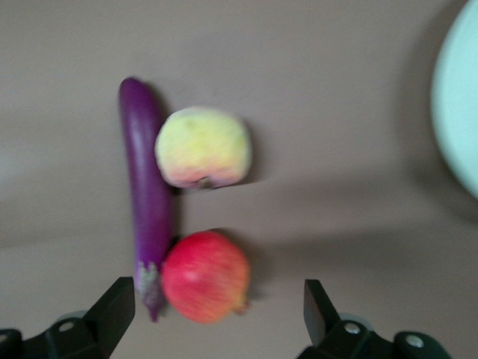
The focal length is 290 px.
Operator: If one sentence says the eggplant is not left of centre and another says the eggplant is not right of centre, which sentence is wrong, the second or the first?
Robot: the first
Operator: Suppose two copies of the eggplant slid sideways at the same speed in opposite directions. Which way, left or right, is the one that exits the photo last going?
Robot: right
